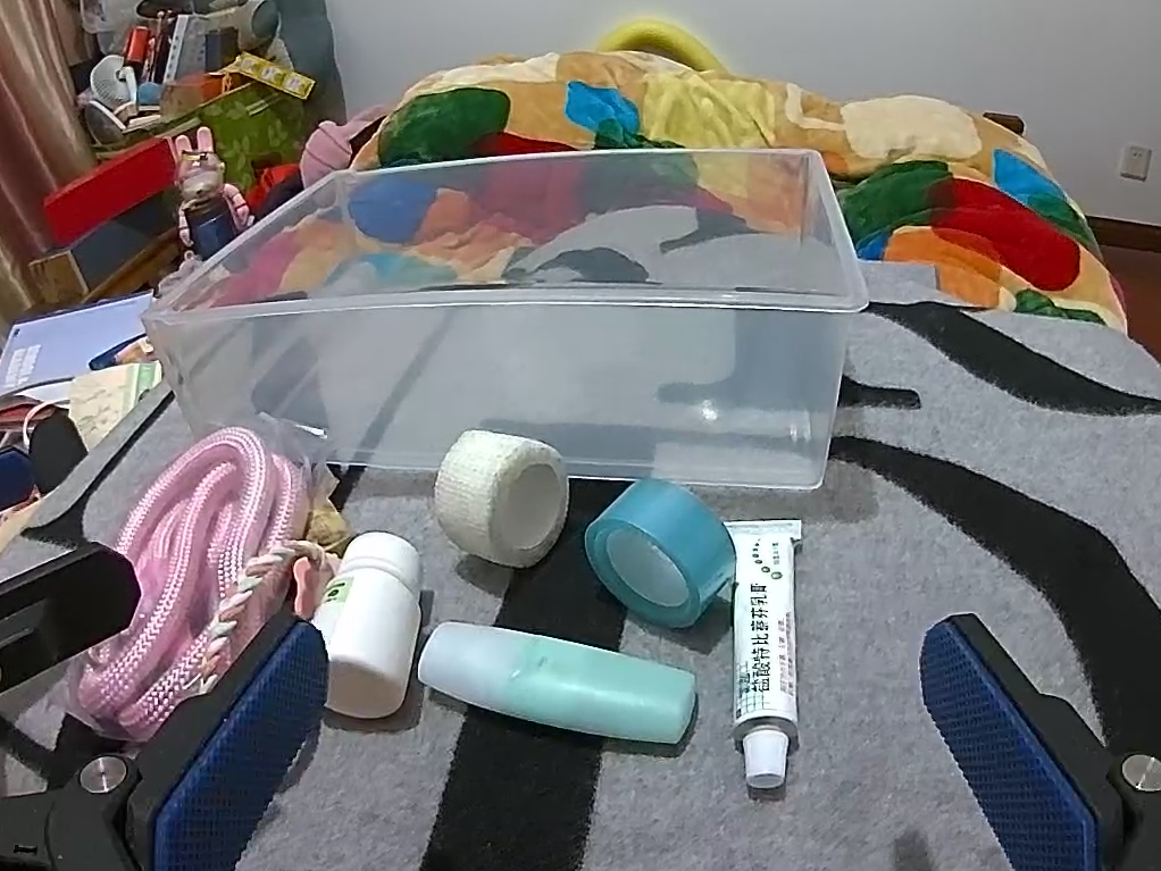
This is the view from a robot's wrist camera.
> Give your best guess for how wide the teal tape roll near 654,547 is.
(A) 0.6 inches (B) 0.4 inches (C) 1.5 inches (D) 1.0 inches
C
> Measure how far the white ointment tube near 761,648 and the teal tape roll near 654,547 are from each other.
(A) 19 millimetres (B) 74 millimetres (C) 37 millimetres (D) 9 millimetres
C
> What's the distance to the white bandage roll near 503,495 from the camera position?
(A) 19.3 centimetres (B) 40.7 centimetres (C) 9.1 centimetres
A
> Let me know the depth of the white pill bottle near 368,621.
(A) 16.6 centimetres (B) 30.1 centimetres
A
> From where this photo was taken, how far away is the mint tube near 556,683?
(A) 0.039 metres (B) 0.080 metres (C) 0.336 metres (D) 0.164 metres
D
